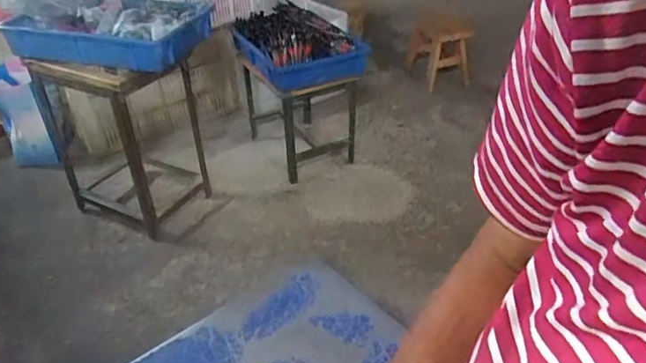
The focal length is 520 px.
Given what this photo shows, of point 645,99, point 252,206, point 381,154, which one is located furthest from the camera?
point 381,154

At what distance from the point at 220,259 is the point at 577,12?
48.37 inches

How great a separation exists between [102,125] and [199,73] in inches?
14.98

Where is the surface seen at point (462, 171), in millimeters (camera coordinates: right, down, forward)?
(464, -33, 1738)

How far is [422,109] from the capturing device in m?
1.96

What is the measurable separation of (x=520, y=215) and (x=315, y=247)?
3.646 feet

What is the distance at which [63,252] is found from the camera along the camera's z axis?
1.32 meters

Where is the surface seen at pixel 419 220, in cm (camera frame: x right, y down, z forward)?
(27.5, 11.2, 147.6)

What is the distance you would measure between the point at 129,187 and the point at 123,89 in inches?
20.74

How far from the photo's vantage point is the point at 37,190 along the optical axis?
60.22 inches

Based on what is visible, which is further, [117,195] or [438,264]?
[117,195]

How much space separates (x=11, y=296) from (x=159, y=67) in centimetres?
62.1

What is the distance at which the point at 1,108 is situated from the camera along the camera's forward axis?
1.59 m

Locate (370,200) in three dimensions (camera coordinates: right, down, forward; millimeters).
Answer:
(143, 57, 1560)

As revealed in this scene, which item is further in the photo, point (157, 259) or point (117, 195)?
point (117, 195)

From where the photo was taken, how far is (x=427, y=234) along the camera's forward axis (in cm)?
145.3

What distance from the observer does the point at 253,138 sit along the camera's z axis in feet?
5.70

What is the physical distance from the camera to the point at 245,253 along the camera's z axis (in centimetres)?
137.7

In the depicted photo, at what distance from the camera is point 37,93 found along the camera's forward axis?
5.047 feet

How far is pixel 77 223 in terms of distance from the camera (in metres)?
1.42

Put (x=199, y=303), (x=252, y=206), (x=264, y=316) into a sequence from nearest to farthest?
1. (x=264, y=316)
2. (x=199, y=303)
3. (x=252, y=206)

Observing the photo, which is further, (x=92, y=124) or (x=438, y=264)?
(x=92, y=124)

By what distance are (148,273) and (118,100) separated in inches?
17.31
